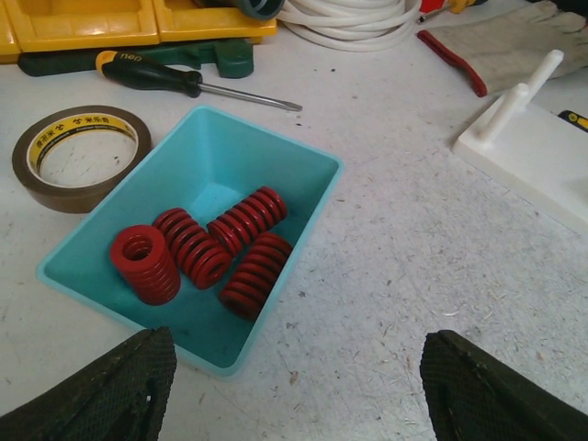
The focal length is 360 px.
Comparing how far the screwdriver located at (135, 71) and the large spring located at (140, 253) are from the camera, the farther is the screwdriver.
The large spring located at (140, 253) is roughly 27 mm across.
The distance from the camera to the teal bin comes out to 268 mm.
